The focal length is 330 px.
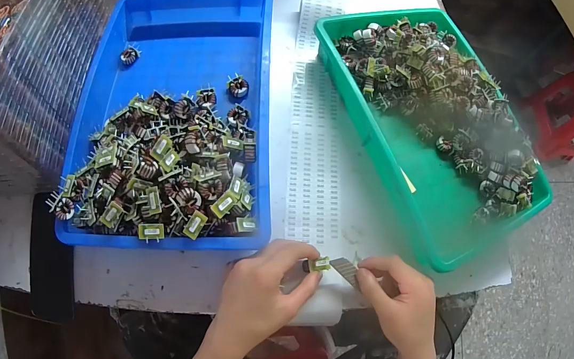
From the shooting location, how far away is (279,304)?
30.1 centimetres

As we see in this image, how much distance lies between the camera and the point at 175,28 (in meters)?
0.479

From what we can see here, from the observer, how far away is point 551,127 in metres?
1.285

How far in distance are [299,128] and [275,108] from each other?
0.044 metres

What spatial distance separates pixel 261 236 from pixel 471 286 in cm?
28.7

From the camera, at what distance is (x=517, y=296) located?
109.5 cm

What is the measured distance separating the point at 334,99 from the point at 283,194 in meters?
0.156

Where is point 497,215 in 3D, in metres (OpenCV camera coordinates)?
(0.293, 0.051, 0.391)

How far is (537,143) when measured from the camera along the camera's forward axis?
53.37 inches

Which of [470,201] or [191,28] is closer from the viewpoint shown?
[470,201]

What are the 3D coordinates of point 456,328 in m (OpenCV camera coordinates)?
(0.302, 0.277, 0.501)

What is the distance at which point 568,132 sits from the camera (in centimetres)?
125.3

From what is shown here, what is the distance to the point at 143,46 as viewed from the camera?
44.9cm

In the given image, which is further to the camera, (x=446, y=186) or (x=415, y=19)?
(x=415, y=19)

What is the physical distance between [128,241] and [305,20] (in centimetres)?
39.5

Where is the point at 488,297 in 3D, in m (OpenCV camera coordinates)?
(0.804, 0.489, 1.091)

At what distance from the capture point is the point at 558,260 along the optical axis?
118.2 cm

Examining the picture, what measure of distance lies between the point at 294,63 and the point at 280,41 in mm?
45

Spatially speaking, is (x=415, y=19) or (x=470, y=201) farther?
(x=415, y=19)

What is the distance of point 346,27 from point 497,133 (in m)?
0.268

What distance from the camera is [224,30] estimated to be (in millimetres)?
477
